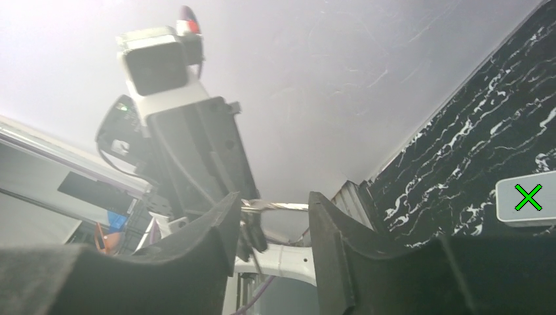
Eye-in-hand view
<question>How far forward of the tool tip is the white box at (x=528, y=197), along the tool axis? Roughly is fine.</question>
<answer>130 mm</answer>
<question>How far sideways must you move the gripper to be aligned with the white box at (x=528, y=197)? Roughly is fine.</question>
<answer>right: 365 mm</answer>
